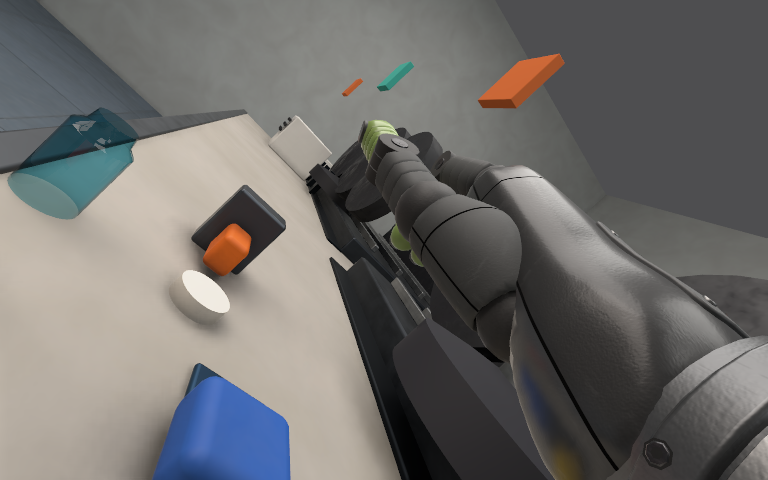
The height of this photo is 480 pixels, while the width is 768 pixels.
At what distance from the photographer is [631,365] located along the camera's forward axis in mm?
66

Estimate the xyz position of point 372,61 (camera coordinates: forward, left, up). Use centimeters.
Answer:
(482.3, 14.3, 222.0)

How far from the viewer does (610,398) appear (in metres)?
0.07

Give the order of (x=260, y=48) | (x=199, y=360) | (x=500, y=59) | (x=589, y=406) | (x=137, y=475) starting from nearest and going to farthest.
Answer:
(x=589, y=406) → (x=137, y=475) → (x=199, y=360) → (x=260, y=48) → (x=500, y=59)

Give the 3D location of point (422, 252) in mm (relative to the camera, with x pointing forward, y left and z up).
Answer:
(116, -12, -4)

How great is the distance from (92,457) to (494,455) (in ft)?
1.18

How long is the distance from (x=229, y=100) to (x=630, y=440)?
5.16 metres

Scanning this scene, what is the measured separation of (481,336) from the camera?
0.10m

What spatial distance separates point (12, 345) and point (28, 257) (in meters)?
0.09

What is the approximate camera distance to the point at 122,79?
4.25m

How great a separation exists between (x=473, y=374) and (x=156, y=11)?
16.885 feet

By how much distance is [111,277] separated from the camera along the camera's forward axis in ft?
1.10

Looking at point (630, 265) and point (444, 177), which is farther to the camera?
point (444, 177)

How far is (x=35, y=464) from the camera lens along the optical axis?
7.51 inches

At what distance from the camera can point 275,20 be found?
442.7cm

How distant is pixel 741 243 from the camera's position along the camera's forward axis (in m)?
4.40

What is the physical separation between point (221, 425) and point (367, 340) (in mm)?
588

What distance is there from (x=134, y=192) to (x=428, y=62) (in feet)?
16.74

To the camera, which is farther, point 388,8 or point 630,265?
point 388,8

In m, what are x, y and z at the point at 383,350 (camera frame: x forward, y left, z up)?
(0.818, 0.001, -0.233)

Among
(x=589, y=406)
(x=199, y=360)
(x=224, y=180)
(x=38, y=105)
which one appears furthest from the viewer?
(x=38, y=105)

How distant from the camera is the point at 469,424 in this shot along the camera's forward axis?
0.43 meters
